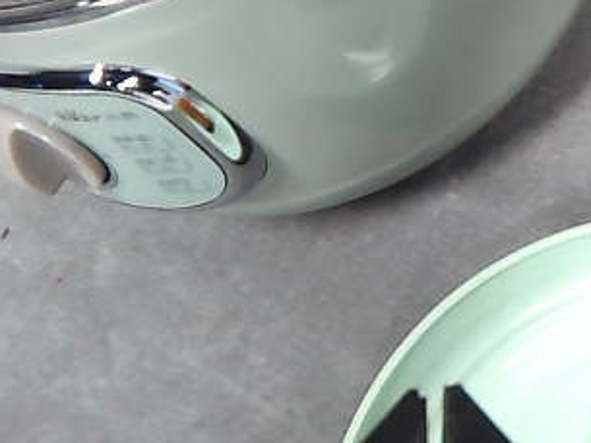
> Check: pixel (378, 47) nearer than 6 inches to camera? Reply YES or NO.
NO
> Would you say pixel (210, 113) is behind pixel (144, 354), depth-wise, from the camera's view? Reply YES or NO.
NO
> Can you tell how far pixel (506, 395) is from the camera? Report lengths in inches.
10.6
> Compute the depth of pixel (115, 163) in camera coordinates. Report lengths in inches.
10.9
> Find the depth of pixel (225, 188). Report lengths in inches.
10.9
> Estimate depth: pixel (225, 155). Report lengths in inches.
10.4
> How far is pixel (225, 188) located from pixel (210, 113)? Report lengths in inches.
1.3
